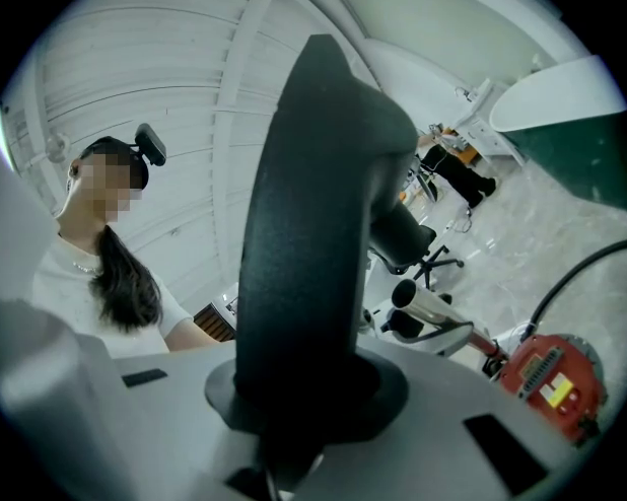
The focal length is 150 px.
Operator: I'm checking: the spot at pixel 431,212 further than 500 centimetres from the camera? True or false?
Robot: false
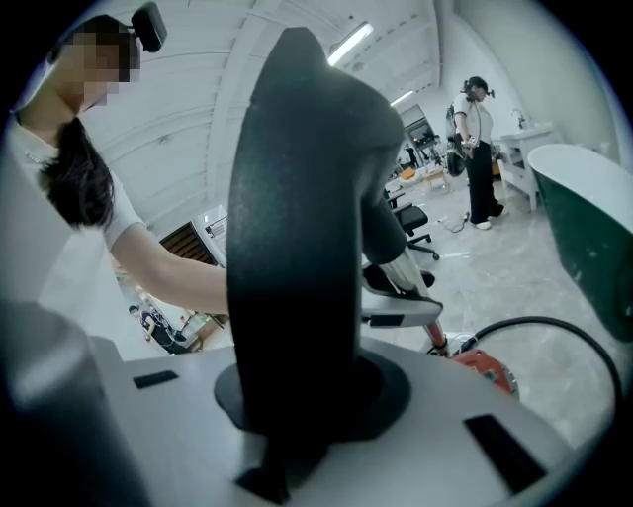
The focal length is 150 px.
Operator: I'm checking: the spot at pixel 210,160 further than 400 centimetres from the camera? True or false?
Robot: false
